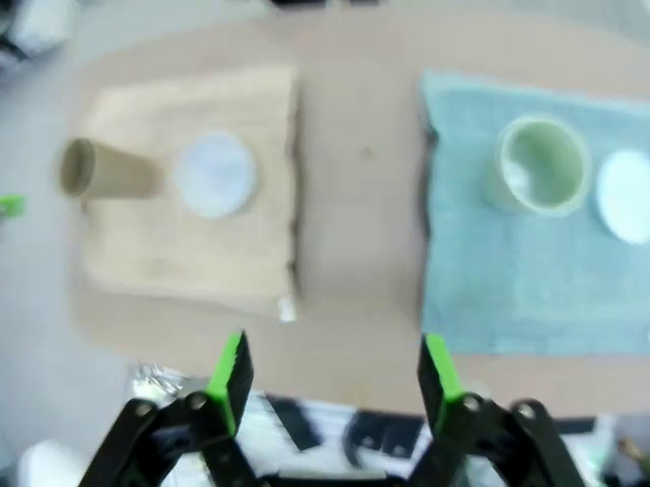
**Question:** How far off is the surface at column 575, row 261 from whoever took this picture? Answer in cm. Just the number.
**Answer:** 42.5

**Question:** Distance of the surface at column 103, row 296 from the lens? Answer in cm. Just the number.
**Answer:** 62.0

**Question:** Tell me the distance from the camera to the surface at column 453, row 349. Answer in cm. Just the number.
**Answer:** 47.4

